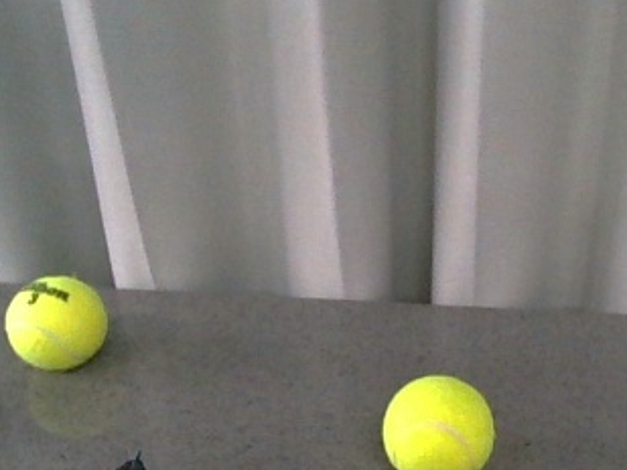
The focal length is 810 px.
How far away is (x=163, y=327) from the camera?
671 mm

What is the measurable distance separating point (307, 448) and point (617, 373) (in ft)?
0.786

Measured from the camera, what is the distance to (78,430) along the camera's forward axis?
0.555 meters

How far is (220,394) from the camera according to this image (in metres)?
0.583

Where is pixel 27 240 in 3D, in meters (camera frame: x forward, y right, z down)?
(0.739, -0.247, 0.006)

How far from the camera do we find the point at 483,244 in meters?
0.643

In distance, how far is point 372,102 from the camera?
0.621m

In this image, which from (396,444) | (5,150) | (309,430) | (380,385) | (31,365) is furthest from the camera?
(5,150)

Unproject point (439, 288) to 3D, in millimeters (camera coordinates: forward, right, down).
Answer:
(681, 107, 46)

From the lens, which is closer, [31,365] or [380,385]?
[380,385]

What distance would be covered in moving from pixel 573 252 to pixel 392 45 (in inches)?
9.06

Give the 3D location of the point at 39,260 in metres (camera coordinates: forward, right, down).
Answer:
(0.752, -0.242, 0.024)

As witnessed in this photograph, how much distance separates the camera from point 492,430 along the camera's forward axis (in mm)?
468

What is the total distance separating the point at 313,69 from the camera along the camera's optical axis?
601 millimetres

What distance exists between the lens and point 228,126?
674 millimetres

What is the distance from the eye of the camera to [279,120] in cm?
64.7

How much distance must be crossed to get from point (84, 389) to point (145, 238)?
0.148 m

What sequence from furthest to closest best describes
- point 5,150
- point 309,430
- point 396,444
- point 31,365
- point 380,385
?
point 5,150
point 31,365
point 380,385
point 309,430
point 396,444

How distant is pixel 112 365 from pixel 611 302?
1.355ft

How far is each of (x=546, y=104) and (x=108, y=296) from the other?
40.1cm

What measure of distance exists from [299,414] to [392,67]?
26.8 cm
